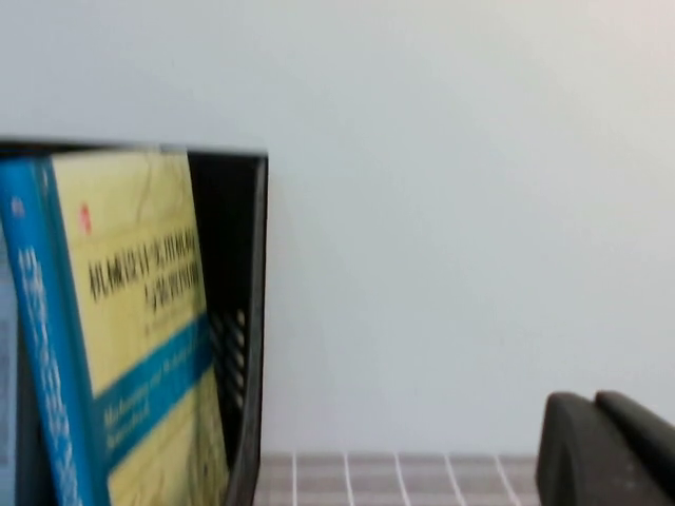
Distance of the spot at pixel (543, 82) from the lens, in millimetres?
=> 551 millimetres
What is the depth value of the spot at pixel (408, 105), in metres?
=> 0.550 metres
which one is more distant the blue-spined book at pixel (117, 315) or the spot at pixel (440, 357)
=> The spot at pixel (440, 357)
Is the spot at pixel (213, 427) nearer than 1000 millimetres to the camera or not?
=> Yes
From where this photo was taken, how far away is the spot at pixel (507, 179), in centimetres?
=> 57.2 centimetres
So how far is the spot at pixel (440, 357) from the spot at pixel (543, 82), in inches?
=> 10.4 inches
